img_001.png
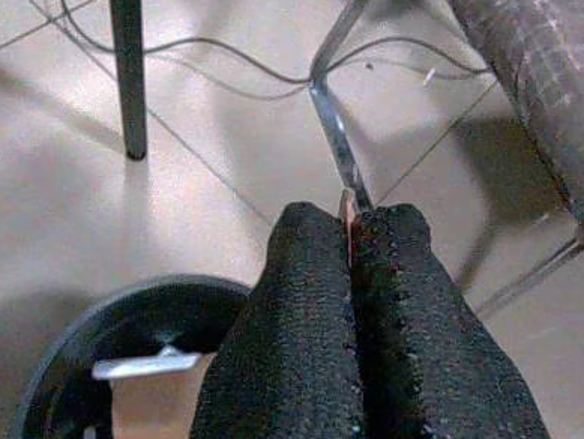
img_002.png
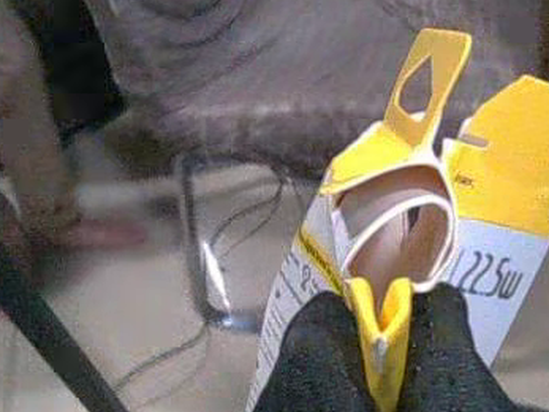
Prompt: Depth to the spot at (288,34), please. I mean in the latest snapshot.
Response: around 0.865 metres

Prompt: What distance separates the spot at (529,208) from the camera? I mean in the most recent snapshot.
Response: around 0.120 metres

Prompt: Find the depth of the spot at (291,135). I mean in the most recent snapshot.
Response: around 0.731 metres

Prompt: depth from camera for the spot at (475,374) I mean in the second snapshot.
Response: around 0.070 metres

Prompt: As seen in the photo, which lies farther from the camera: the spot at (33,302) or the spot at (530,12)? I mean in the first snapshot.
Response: the spot at (33,302)

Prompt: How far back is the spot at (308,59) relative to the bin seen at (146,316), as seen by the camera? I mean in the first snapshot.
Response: around 0.439 metres

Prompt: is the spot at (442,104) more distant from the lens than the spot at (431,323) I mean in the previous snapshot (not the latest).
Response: yes

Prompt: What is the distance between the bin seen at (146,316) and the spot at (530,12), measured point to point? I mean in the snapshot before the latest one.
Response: around 0.437 metres

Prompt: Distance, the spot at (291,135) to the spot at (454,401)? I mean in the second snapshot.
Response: around 0.672 metres

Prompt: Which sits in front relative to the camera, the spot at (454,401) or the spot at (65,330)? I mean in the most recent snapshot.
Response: the spot at (454,401)

